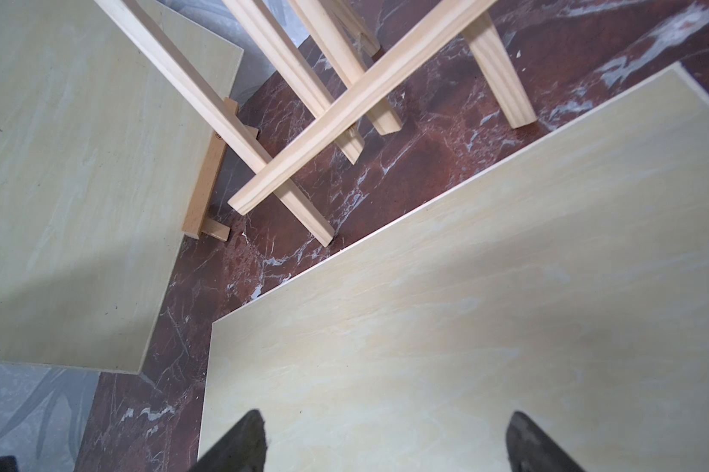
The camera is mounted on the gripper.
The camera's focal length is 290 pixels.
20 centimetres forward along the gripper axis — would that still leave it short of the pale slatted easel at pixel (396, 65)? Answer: no
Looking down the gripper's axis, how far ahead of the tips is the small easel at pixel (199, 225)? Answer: 28.9 centimetres
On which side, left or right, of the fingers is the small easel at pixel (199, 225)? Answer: left
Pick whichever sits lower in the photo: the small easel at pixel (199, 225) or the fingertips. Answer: the fingertips
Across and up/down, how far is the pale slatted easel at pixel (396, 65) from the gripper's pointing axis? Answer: 0.6 centimetres to the right and 10.5 centimetres up
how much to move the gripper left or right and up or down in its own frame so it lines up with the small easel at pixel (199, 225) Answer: 24.0 centimetres to the left and 4.4 centimetres down
